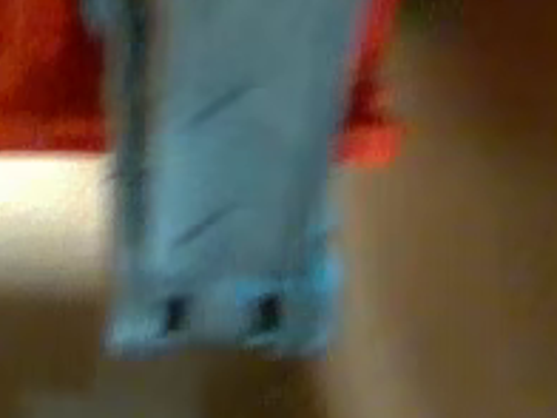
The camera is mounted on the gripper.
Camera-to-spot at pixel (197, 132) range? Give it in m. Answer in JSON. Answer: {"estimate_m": 0.073}
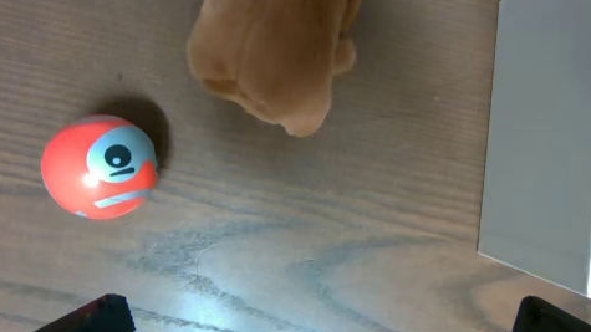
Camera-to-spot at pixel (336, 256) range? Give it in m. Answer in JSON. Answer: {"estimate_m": 0.280}
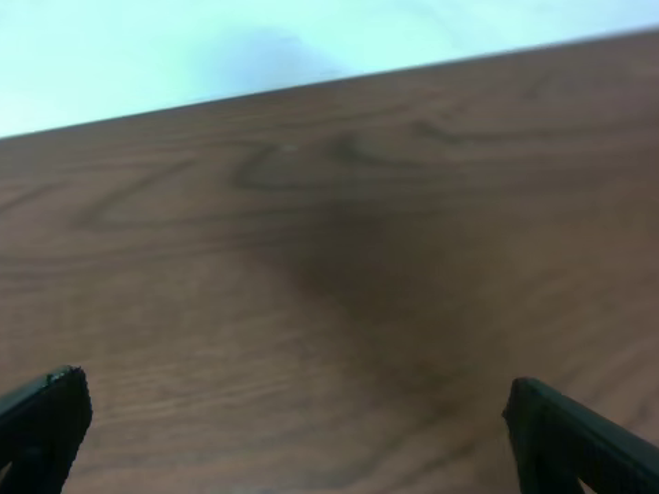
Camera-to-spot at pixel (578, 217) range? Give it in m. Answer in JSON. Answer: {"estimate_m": 0.378}
